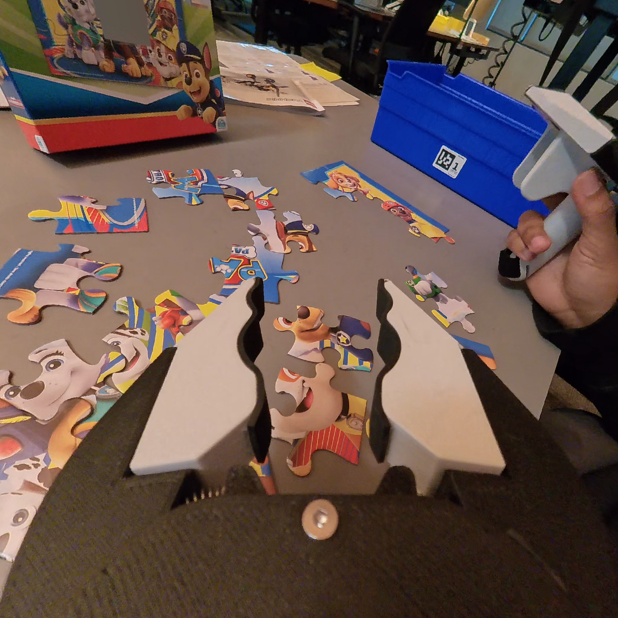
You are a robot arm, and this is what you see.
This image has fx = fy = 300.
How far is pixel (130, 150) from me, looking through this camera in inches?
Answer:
12.3
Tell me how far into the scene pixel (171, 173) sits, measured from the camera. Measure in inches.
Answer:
11.9
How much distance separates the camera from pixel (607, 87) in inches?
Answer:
150.0
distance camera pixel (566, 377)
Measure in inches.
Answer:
11.7
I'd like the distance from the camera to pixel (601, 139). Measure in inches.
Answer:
7.7
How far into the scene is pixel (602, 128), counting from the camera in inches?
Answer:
7.7
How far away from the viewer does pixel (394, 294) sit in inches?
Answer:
4.7
